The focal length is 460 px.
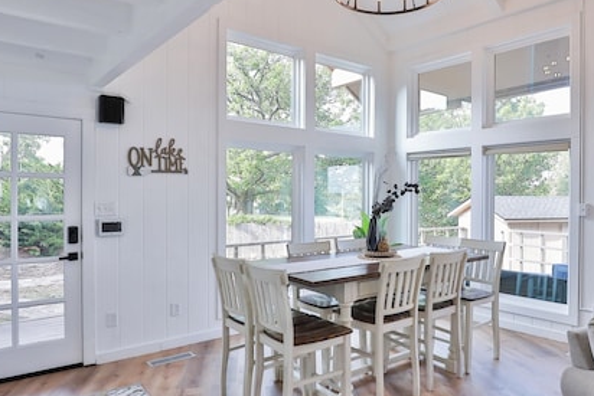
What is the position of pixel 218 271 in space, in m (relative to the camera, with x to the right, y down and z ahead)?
(-0.48, 0.47, 2.99)

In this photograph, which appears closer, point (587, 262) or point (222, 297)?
point (222, 297)

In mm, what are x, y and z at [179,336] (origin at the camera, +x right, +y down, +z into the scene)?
(-1010, 1217, 4193)

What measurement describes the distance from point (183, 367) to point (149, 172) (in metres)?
1.61

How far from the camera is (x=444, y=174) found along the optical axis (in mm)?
5124

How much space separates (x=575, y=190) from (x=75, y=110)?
4211mm

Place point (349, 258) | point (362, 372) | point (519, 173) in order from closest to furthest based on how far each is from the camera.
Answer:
point (362, 372) → point (349, 258) → point (519, 173)

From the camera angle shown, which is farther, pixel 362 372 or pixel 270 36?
pixel 270 36

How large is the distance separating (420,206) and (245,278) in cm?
324

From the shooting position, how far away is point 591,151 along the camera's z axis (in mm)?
3741

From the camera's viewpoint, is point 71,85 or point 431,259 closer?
point 431,259

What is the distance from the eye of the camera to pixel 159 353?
13.2ft

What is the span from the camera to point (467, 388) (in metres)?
3.08

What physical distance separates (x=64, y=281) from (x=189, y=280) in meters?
0.96

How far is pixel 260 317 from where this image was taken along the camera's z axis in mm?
2714

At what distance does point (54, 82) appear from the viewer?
365 centimetres

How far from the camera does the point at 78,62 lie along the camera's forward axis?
11.5ft

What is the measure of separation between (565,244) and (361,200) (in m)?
2.30

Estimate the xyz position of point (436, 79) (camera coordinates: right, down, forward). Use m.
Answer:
(1.63, -1.38, 5.20)

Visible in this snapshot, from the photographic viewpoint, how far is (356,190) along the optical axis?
5.47 m

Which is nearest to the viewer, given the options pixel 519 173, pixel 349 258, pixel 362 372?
pixel 362 372

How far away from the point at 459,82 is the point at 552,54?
104 centimetres

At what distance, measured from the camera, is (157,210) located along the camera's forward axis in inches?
161
